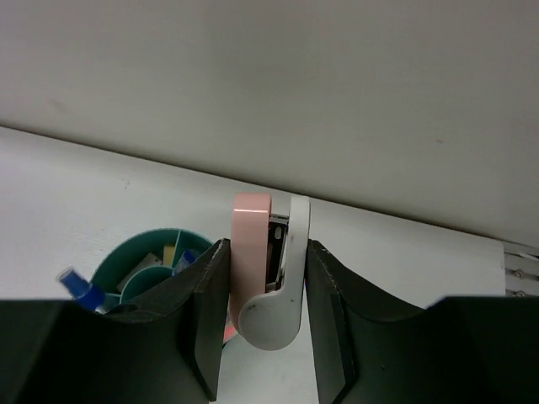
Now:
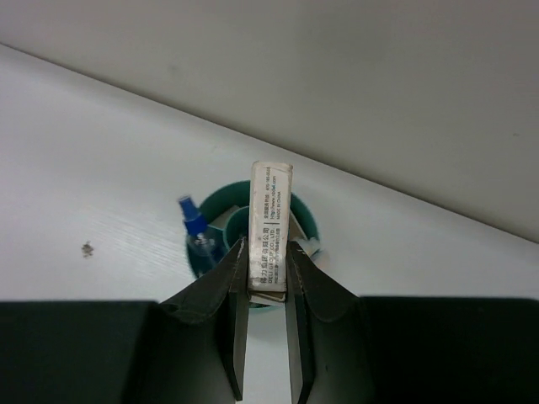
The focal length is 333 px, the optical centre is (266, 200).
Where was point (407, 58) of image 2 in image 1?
[300, 73]
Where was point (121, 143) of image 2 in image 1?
[19, 194]
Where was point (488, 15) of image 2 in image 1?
[373, 20]
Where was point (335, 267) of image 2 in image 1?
hidden
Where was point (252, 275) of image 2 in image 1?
moved
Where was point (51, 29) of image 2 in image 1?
out of view
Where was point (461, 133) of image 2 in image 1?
[384, 143]
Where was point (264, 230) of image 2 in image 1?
moved
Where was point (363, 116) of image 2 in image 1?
[276, 135]
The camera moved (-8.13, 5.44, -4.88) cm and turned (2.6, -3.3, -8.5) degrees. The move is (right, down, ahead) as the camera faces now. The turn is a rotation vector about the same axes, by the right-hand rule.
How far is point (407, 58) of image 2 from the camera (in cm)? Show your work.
Match in image 1: (300, 73)
Lens distortion: small
Without the rotation = (300, 73) rotated by (-2.6, 3.3, 8.5) degrees = (336, 97)
Disparity in x = 336 - 407 = -71 px
Pixels from centre = 336 - 266 = 70 px
Depth = (focal length · move right - pixels from centre · move ahead) / disparity = (333 · (-8.13) - 70 · (-4.88)) / (-71) = (-2707.29 - (-341.6)) / (-71) = -2365.69 / (-71) = 33.3 cm
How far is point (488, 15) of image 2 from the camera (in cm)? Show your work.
Match in image 1: (373, 20)
Lens distortion: small
Without the rotation = (373, 20) rotated by (-2.6, 3.3, 8.5) degrees = (416, 54)
Disparity in x = 416 - 488 = -72 px
Pixels from centre = 416 - 266 = 150 px
Depth = (focal length · move right - pixels from centre · move ahead) / disparity = (333 · (-8.13) - 150 · (-4.88)) / (-72) = (-2707.29 - (-732)) / (-72) = -1975.29 / (-72) = 27.4 cm
